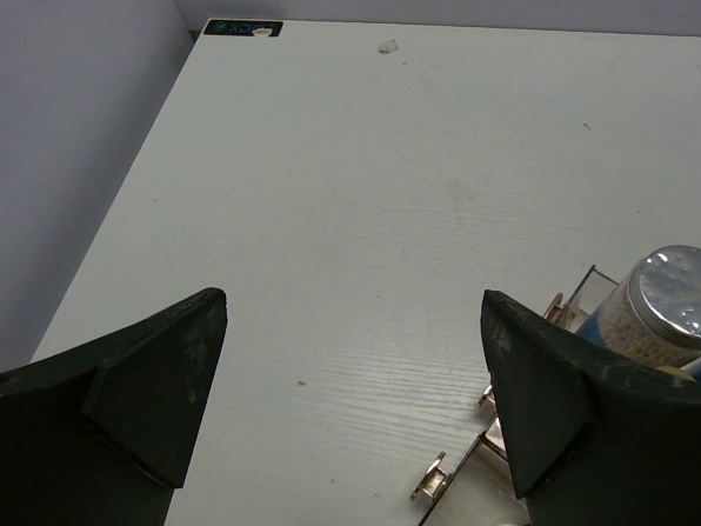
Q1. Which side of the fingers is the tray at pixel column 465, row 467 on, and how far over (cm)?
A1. For the tray at pixel column 465, row 467: 7.9 cm right.

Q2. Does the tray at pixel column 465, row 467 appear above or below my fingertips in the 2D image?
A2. The tray at pixel column 465, row 467 appears below the fingertips in the 2D image.

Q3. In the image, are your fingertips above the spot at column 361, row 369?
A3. Yes.

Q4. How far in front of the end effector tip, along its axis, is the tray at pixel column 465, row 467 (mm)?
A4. Approximately 10 mm.

